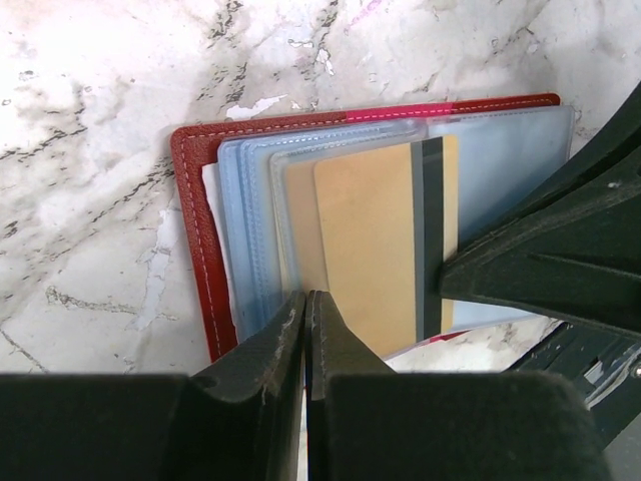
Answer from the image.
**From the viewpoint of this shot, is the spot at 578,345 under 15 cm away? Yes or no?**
No.

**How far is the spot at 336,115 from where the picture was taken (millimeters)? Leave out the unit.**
151

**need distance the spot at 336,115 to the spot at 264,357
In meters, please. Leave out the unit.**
0.094

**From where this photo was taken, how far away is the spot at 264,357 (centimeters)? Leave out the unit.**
8.8

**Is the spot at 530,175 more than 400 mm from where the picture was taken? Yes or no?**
No.

